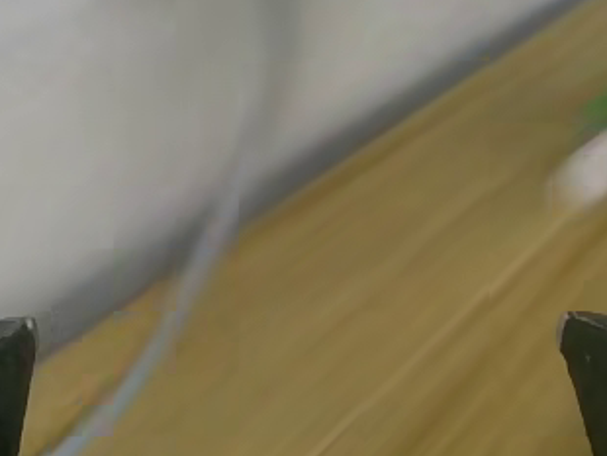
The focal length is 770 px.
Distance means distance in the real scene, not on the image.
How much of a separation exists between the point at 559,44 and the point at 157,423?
1.170 feet

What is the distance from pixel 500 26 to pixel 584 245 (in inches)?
5.85

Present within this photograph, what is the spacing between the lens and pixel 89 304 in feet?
1.082

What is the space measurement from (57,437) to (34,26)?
0.510ft

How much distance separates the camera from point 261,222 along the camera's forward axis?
36.8cm

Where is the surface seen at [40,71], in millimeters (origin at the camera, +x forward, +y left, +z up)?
(225, 78, 46)

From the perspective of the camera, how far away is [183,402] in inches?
12.01

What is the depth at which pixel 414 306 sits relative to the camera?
36.0cm

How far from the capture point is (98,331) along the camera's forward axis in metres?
0.317

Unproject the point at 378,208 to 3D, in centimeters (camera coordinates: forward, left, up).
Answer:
(39.1, -3.7, 0.9)

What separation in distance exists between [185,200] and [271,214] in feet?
0.179

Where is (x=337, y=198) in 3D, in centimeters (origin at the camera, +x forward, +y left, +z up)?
(38.9, -1.6, 1.4)

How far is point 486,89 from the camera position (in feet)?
1.522

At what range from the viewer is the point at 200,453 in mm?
294

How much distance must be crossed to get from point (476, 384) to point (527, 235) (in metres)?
0.096

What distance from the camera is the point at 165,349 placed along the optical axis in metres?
0.317

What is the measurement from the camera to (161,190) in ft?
1.029

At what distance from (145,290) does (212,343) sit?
0.039 metres

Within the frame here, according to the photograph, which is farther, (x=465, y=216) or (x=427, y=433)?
(x=465, y=216)

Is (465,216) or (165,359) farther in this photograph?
(465,216)
